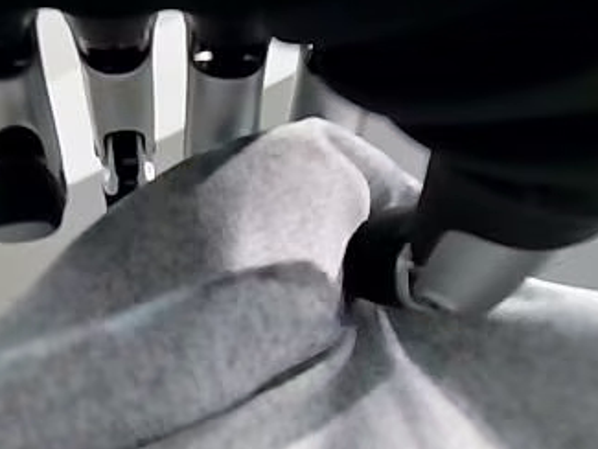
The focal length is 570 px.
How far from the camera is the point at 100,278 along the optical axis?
0.08 m

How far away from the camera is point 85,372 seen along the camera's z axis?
0.240ft

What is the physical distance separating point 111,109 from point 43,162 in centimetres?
2.2

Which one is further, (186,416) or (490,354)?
(490,354)

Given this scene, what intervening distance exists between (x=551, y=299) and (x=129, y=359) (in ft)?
0.24

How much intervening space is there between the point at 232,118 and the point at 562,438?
0.09 m

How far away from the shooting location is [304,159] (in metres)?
0.11

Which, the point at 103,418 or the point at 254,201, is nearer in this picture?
the point at 103,418

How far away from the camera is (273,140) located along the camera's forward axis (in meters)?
0.11

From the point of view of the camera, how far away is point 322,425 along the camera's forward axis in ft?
0.31

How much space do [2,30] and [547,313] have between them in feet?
0.32

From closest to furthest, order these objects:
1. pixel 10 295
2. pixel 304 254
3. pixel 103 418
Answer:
pixel 103 418, pixel 304 254, pixel 10 295

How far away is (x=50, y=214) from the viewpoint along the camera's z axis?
0.12 meters

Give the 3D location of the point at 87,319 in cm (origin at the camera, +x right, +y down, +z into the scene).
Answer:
(-3.0, 1.3, 7.6)

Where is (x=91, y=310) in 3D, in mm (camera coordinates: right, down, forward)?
(-29, 12, 77)

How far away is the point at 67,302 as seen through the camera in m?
0.08

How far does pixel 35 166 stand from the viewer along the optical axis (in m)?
0.12

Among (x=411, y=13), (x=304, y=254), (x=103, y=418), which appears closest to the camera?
(x=411, y=13)

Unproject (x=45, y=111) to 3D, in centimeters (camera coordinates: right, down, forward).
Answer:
(-5.3, -2.4, 11.8)

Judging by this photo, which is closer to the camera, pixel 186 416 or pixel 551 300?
pixel 186 416

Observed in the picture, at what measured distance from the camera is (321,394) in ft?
0.32

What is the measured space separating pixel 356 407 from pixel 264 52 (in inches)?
3.07
